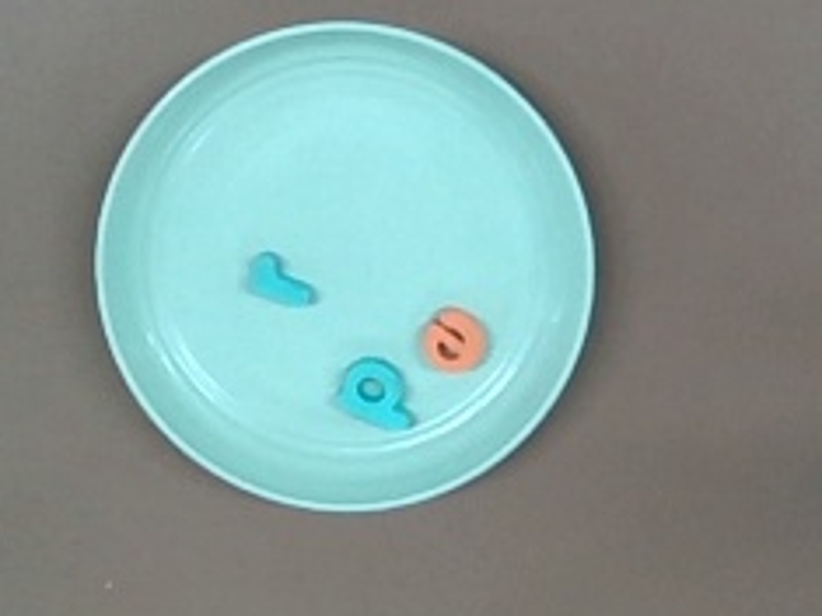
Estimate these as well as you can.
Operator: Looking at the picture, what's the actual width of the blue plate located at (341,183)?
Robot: Approximately 199 millimeters.
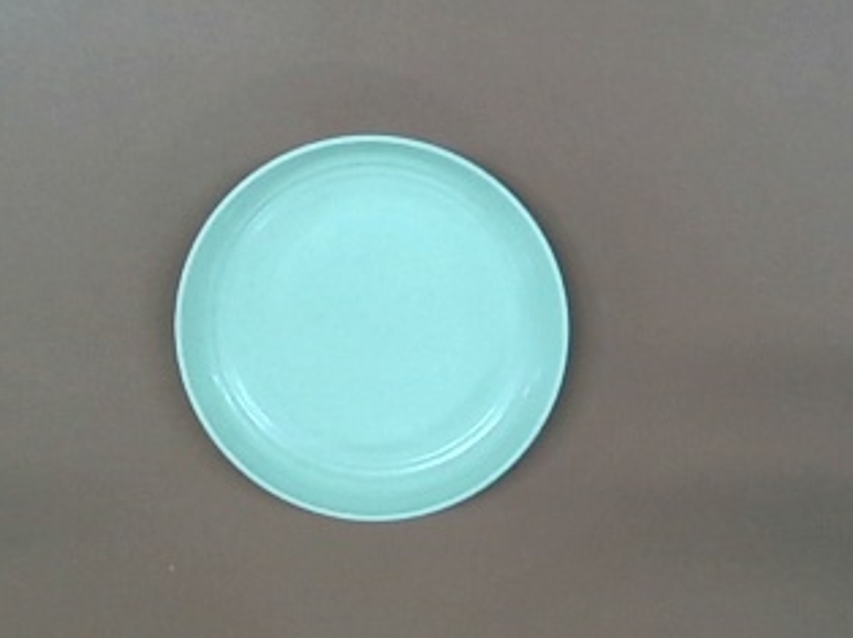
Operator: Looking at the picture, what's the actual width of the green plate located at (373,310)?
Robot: Approximately 198 millimeters.
